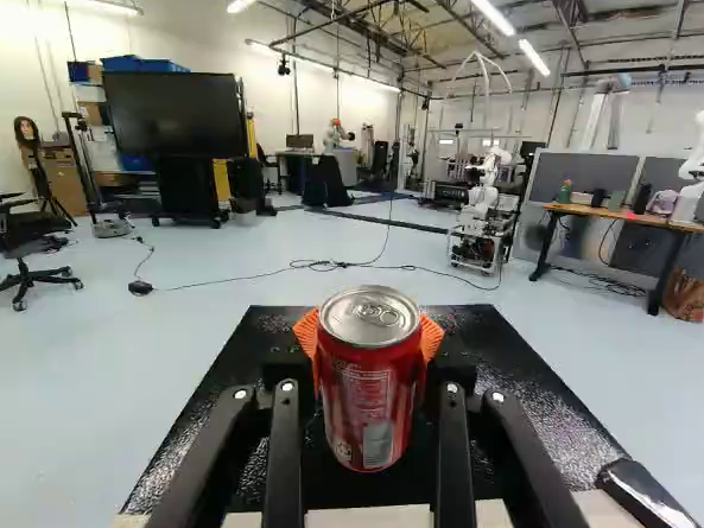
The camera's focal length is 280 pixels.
Which is nearer to us in this shot, pixel (177,305) or pixel (399,273)?
(a) pixel (177,305)
(b) pixel (399,273)
Answer:
(a) pixel (177,305)
Is pixel (568,349) farther from the camera than pixel (578,93), or is it the other way around?
(a) pixel (568,349)
(b) pixel (578,93)
Answer:
(b) pixel (578,93)
Estimate the distance from the camera to pixel (556,481).
(a) 0.16 metres
(b) 0.08 metres
Answer:
(b) 0.08 metres
How far is pixel (601,503) away from pixel (578,93)?
(a) 33.10 metres
(b) 17.30 metres
(c) 9.04 metres
(d) 4.73 metres
Answer:
(c) 9.04 metres
how far apart pixel (568,349) and pixel (399,273)
(a) 2.43 metres
(b) 1.46 metres
Answer:
(b) 1.46 metres
